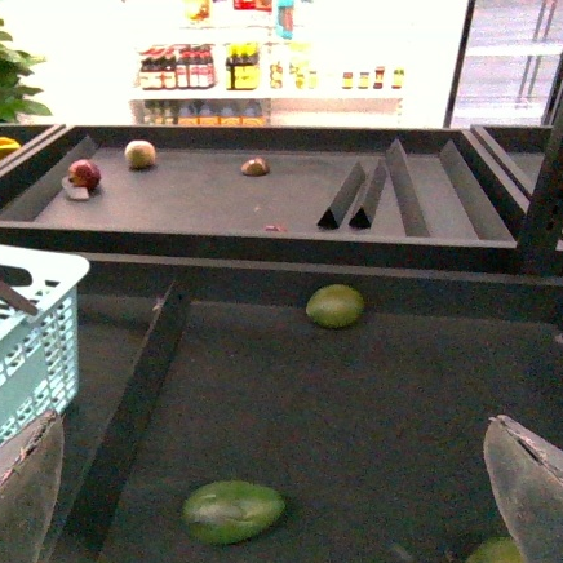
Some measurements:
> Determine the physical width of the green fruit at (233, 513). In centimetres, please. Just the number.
6.2
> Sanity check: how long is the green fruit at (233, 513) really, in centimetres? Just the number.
9.6
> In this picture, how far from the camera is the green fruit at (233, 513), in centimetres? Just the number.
49.8
